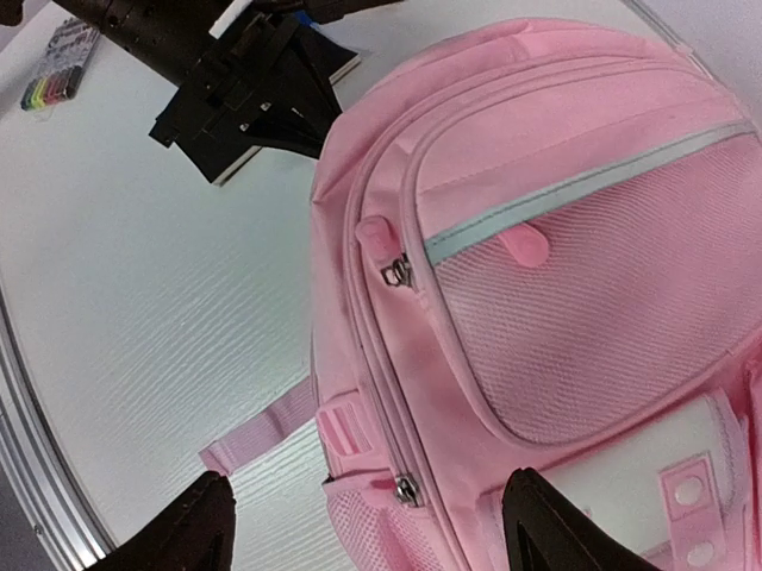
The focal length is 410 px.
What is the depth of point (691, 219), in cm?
14.2
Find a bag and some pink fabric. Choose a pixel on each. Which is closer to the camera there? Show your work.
Bag: pixel (538, 199), depth ~ 15.2 cm
Pink fabric: pixel (253, 439), depth ~ 27.2 cm
Comparison: 15.2 < 27.2
Closer: bag
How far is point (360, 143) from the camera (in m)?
0.191
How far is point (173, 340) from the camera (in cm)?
28.9
